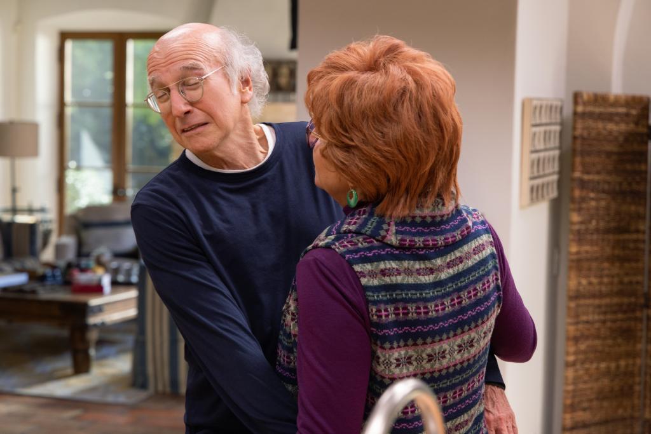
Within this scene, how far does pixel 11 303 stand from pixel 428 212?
539 cm

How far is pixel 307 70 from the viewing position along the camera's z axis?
10.3 feet

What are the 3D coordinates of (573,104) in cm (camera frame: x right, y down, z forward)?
(104, -47, 364)

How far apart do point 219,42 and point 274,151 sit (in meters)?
0.24

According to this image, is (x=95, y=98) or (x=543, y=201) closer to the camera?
(x=543, y=201)

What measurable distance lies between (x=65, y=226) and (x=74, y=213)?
158 mm

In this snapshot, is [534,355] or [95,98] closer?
[534,355]

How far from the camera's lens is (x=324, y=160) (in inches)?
50.6

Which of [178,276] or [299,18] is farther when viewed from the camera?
[299,18]

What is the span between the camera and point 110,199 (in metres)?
10.4

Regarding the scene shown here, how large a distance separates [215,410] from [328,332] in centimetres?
51

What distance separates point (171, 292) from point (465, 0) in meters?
1.82

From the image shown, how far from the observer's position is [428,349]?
1261 mm

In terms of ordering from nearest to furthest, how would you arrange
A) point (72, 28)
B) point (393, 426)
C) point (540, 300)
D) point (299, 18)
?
point (393, 426) → point (299, 18) → point (540, 300) → point (72, 28)

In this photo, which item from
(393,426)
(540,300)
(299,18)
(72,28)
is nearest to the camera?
(393,426)

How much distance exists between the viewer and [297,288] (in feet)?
4.02

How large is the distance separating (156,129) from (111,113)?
0.58 m

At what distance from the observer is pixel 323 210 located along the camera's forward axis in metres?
1.72

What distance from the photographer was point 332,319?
1.18 metres

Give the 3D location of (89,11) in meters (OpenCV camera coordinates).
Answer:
(-2.69, -2.34, 9.88)

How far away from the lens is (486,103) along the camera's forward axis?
9.64 feet

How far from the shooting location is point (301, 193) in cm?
171

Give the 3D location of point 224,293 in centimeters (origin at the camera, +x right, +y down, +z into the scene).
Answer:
(-18, 13, 151)
